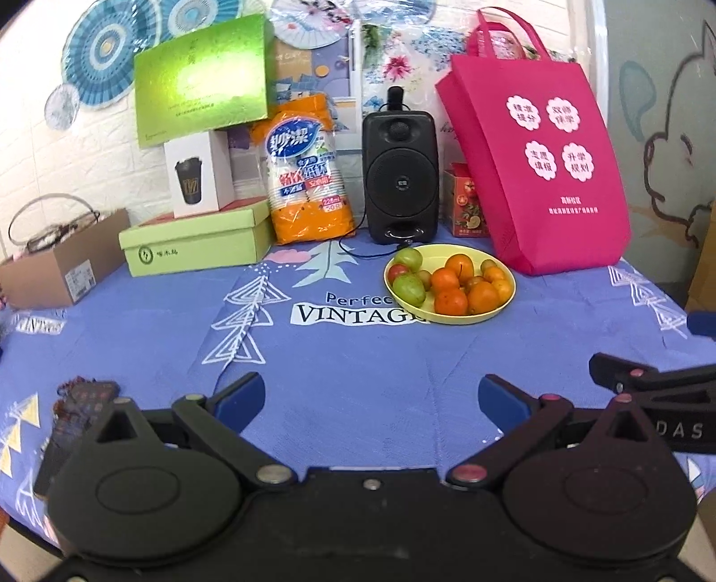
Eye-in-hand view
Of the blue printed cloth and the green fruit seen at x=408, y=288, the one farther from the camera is the green fruit.
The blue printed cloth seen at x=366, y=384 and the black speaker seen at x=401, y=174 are 357 mm apart.
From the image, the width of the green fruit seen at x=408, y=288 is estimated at 44 mm.
